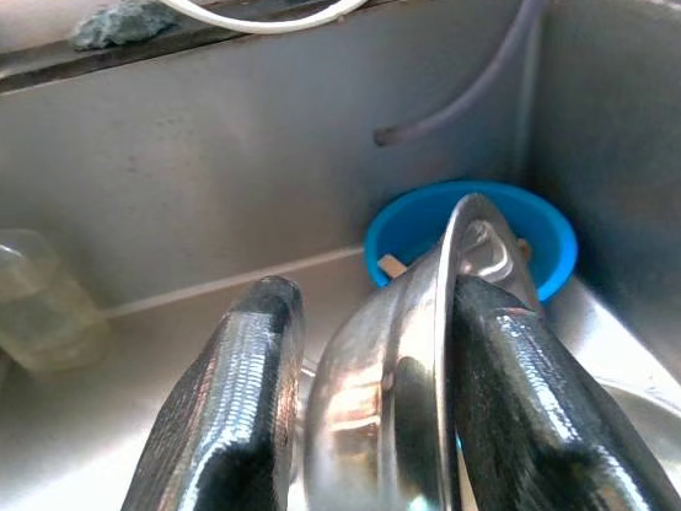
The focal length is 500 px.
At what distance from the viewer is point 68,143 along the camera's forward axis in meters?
0.36

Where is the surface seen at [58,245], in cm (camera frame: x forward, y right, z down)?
(40.5, -23.7, -0.9)

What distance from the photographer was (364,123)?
1.316 feet

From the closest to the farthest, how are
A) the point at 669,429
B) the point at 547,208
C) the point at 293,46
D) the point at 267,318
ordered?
the point at 267,318
the point at 669,429
the point at 293,46
the point at 547,208

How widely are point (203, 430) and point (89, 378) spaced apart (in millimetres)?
416

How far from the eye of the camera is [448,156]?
17.21 inches

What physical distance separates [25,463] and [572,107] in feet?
1.59

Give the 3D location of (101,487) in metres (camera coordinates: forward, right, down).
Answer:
(0.340, -0.169, 0.164)

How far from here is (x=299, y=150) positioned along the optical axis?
1.323ft

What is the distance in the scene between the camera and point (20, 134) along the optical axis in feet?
1.13

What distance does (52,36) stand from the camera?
1.183ft

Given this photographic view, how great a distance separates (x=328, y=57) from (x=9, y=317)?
0.32 meters

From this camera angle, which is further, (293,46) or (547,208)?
(547,208)

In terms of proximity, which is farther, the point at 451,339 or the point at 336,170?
the point at 336,170

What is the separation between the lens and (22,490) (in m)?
0.34

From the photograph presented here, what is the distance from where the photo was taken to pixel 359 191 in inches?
17.38

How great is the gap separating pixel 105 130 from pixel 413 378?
35.1 cm

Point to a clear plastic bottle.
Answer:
(3, 300)
